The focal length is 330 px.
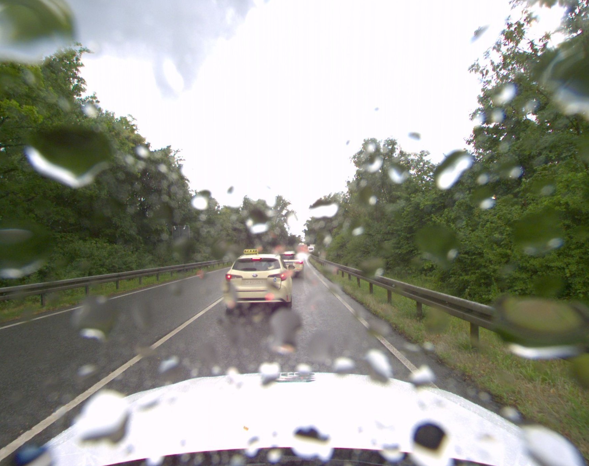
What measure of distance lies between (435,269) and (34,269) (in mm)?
15218

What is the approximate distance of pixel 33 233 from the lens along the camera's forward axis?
16.5 metres

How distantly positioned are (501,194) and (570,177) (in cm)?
507

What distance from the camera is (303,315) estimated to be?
756 cm

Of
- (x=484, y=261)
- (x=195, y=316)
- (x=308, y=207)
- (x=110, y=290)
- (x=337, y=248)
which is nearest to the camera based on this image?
(x=195, y=316)

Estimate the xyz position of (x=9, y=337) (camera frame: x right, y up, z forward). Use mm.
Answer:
(-5337, -1920, 5797)

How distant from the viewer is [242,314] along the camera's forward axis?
25.3 ft

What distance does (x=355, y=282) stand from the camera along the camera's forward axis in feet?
45.4

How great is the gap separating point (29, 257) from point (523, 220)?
17.0m

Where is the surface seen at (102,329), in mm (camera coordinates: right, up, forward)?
(-3944, -1949, 6453)

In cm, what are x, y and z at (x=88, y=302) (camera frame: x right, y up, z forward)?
(-660, -219, 1009)

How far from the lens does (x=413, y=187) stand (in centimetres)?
1740

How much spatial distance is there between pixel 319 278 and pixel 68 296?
11.3 meters

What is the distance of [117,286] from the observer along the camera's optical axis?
1302 centimetres

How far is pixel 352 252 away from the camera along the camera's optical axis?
2836 cm

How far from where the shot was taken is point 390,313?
23.7 feet

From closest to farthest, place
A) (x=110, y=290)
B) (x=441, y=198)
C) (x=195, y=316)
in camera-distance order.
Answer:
1. (x=195, y=316)
2. (x=110, y=290)
3. (x=441, y=198)

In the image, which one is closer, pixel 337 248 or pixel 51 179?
pixel 51 179

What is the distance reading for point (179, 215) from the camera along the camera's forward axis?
1032 inches

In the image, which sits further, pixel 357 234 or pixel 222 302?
pixel 357 234

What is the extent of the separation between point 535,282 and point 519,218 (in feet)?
6.15

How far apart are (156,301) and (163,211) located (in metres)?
18.6

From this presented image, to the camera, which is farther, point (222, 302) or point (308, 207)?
point (308, 207)
